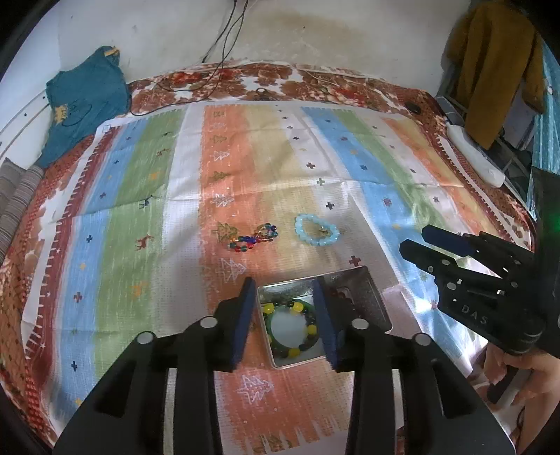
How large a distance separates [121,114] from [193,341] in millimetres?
820

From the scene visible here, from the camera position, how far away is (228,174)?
399 millimetres

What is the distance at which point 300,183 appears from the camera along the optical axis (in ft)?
1.328

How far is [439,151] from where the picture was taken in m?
0.656

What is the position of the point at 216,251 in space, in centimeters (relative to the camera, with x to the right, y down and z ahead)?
(-9.8, 3.0, 30.2)

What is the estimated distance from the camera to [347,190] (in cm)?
40.8

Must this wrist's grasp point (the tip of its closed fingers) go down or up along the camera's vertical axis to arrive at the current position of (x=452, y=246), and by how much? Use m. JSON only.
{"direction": "up", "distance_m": 0.020}

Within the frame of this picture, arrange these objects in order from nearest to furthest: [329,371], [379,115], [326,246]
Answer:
[329,371] → [326,246] → [379,115]

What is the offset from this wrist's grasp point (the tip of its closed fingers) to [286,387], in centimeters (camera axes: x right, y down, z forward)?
(0.3, 15.0, 7.5)

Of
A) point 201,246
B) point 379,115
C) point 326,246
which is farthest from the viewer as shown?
point 379,115

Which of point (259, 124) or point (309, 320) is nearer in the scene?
point (309, 320)

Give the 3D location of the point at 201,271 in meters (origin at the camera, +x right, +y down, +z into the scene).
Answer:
(-0.114, 0.055, 0.278)

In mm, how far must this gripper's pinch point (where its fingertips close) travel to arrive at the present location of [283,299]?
145

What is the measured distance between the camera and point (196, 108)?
540mm

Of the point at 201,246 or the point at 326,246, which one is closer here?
the point at 201,246

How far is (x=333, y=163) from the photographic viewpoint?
0.457m

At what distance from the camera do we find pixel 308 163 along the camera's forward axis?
44.4 centimetres

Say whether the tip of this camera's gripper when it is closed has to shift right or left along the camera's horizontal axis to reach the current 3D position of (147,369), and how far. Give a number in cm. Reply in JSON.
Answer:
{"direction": "left", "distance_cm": 4.4}

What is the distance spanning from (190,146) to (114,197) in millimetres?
206

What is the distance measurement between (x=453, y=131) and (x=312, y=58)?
77.3cm

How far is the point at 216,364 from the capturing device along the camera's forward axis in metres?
0.064

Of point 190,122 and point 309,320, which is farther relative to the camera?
point 190,122

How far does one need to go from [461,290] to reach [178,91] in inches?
35.78

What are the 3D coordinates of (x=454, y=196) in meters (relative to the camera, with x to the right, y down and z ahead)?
(0.508, -0.102, 0.488)

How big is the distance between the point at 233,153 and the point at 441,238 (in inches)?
16.36

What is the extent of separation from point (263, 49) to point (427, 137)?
797 mm

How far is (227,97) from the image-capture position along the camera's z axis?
612 mm
